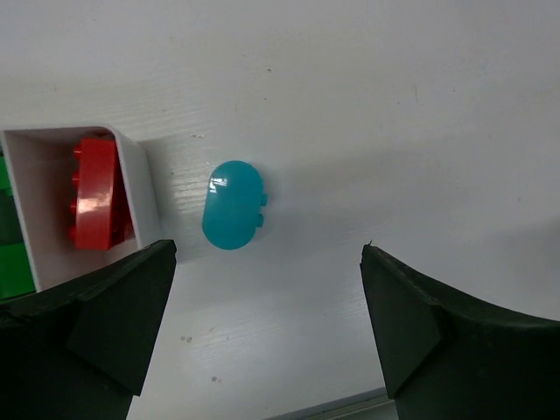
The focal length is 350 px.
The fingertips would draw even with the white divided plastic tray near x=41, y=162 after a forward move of 6 cm.
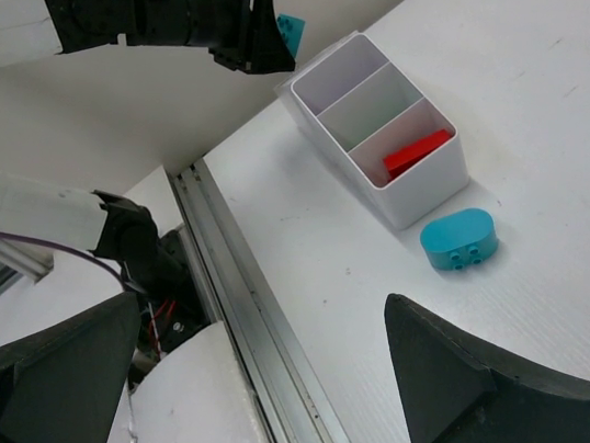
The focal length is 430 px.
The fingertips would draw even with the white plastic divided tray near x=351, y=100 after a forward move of 32 cm.
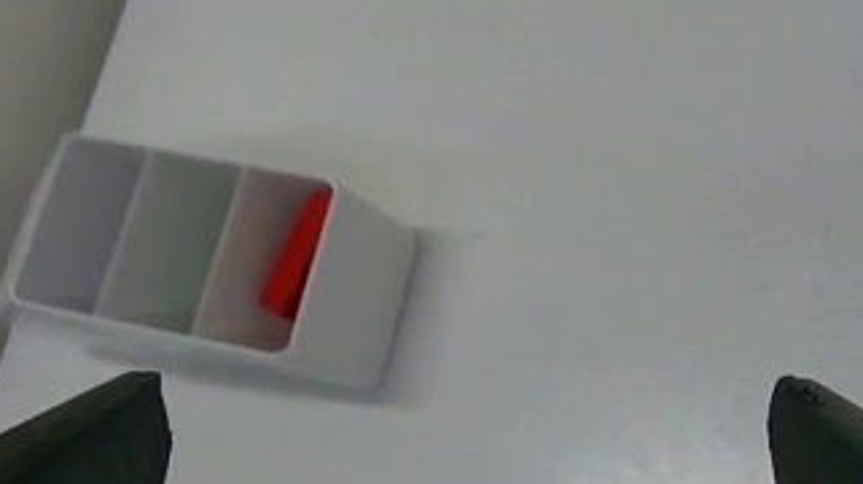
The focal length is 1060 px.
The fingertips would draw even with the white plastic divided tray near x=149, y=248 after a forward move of 27 cm.
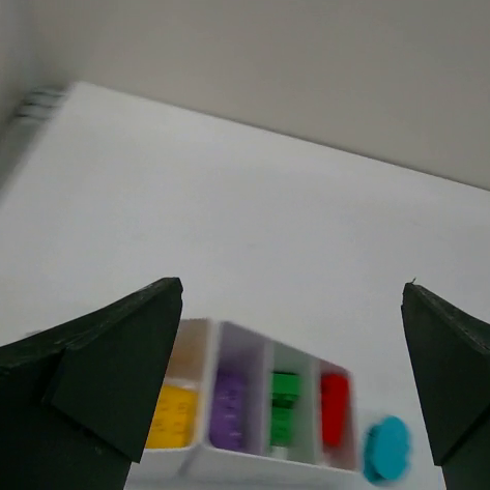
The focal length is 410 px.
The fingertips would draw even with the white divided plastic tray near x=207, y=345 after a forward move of 5 cm.
